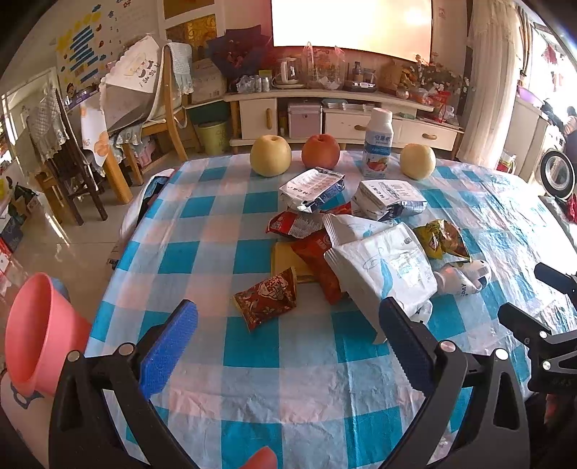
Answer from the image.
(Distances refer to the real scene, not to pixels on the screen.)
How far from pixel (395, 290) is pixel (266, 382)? Approx. 0.144 meters.
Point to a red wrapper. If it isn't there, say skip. (269, 301)
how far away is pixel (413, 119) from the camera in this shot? Approx. 1.229 meters.
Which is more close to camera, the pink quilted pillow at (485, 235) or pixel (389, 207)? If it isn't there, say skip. skip
